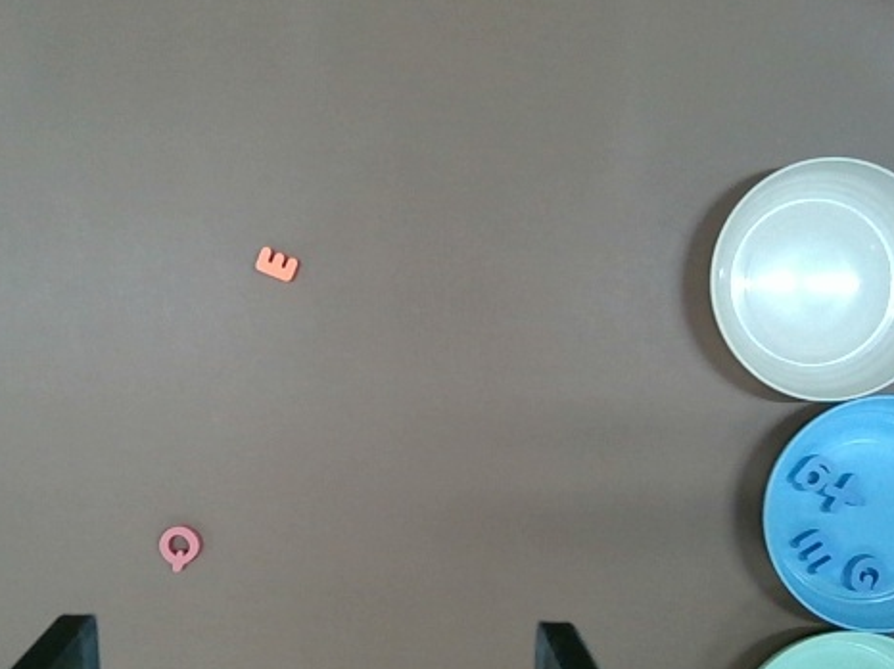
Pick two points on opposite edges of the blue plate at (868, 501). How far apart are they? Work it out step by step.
Actual span ~ 19.6 cm
Opposite edges: (868, 397), (868, 629)
Span in the image = 629 - 397 = 232 px
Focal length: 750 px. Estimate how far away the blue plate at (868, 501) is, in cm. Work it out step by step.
Depth = focal length * actual span / span in the image = 750 * 19.6 / 232 = 63.4 cm
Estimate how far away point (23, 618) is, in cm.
63.5
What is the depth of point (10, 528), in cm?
63.1
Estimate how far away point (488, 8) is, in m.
0.616
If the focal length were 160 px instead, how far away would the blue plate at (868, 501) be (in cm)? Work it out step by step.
Depth = focal length * actual span / span in the image = 160 * 19.6 / 232 = 13.5 cm
